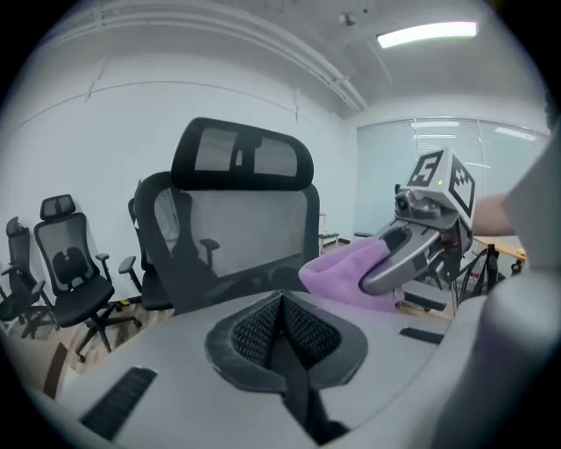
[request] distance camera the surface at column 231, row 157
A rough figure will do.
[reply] 286mm
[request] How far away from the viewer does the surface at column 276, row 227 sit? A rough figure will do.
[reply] 380mm
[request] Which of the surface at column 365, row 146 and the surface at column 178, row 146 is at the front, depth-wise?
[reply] the surface at column 178, row 146
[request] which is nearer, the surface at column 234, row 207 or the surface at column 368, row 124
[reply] the surface at column 234, row 207
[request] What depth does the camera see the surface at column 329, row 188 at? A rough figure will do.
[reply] 2074mm
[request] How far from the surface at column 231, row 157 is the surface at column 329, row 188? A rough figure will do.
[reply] 2060mm
